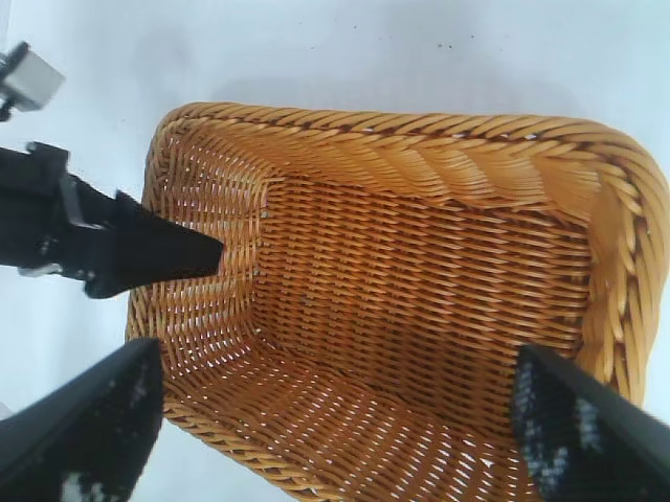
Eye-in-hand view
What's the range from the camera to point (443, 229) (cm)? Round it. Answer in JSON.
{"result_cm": 30}
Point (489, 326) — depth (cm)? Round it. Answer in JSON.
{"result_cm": 28}
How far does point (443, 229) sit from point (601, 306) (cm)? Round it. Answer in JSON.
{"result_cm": 11}
